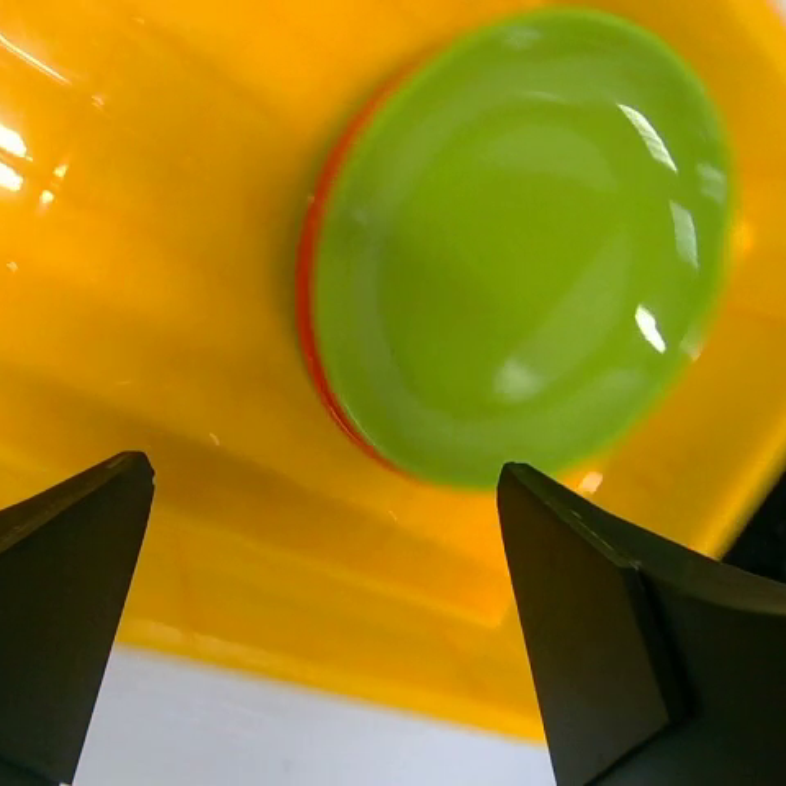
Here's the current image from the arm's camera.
Looking at the picture, what's the actual width of the lime-green plate in inches? Leave out the unit.
6.0
